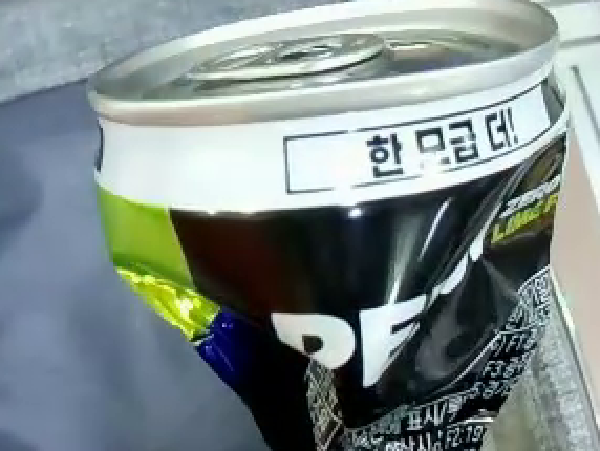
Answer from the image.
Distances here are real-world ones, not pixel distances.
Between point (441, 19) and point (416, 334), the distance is 4.1 cm.
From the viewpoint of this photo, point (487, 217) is 8.1 cm away.
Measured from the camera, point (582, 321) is 29.1 cm away.
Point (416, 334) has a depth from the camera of 8.2 cm.
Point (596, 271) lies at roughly 29.5 cm from the camera.
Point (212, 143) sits 7.9 cm from the camera.
